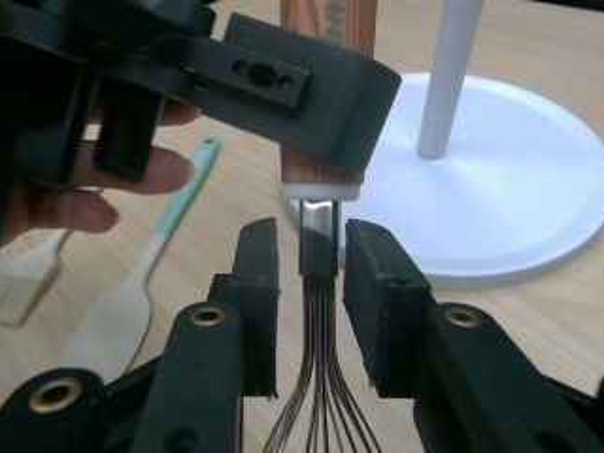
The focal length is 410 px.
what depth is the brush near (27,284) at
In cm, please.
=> Depth: 24.0cm.
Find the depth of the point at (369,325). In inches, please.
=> It's 3.8in away.
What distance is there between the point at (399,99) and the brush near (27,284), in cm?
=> Just about 29.4cm.
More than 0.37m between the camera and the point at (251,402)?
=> no
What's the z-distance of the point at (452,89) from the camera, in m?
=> Roughly 0.240m from the viewpoint.
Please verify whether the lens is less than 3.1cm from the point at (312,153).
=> no
